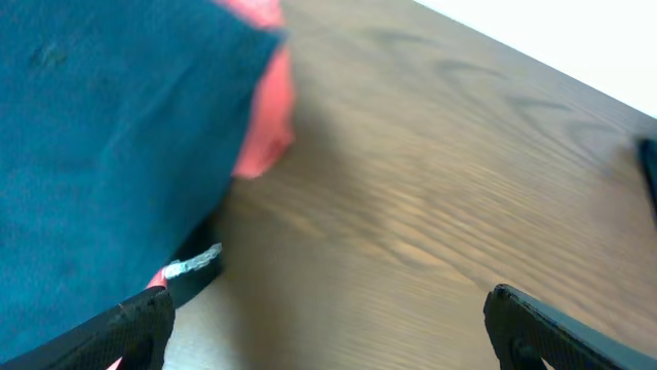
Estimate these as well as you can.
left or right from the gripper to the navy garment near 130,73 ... left
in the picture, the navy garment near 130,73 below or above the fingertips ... above
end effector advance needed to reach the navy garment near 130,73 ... 0.18 m
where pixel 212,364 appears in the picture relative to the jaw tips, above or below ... below
